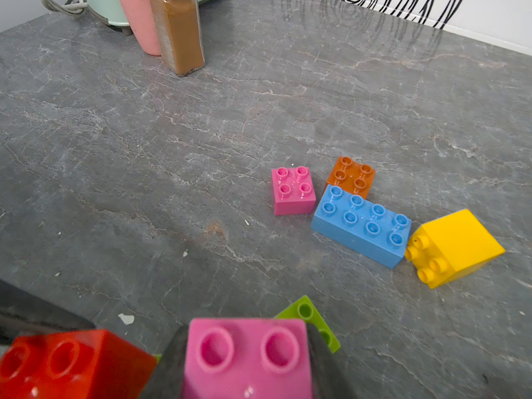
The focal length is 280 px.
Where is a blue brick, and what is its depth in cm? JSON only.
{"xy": [354, 221], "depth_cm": 19.9}
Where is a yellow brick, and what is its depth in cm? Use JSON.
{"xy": [451, 247], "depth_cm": 17.7}
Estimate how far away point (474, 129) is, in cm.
28.5
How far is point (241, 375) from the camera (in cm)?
6.8
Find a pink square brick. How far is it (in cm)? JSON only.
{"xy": [246, 368], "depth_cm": 6.8}
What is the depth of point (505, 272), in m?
0.199
